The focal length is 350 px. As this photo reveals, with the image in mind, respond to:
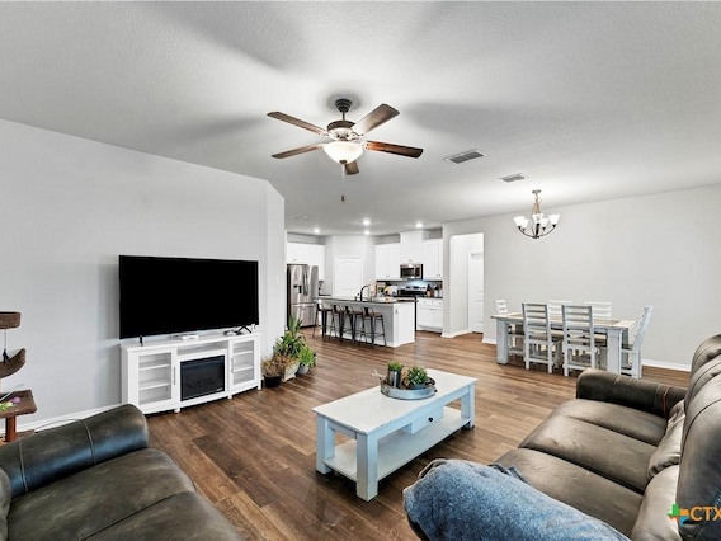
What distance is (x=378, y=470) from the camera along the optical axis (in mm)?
2305

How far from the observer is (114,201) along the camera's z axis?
358cm

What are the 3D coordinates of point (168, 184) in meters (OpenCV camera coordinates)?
(-2.10, -0.94, 3.89)

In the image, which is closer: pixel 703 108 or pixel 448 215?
pixel 703 108

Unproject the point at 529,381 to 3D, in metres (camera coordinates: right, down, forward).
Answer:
(2.22, 1.45, 4.50)

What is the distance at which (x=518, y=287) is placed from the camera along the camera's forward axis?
670 centimetres

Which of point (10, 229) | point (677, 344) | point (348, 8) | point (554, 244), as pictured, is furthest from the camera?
point (554, 244)

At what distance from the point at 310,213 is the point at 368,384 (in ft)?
12.3

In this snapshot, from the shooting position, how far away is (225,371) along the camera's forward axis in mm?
3968

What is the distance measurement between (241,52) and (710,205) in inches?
243

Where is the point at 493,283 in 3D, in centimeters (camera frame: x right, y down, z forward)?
(272, 28, 708)

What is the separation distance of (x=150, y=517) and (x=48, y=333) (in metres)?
2.79

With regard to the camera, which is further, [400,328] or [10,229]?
[400,328]

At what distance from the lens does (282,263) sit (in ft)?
16.5

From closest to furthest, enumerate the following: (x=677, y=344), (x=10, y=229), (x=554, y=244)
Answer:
(x=10, y=229)
(x=677, y=344)
(x=554, y=244)

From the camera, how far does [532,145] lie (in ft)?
10.9

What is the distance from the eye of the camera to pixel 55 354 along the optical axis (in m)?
3.24

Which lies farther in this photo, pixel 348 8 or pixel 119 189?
pixel 119 189

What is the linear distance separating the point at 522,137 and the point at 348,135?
1.73 metres

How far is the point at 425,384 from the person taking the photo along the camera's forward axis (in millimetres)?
2682

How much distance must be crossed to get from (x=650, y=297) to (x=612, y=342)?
1.49 meters

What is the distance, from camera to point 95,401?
3.43 metres

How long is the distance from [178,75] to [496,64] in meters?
1.99
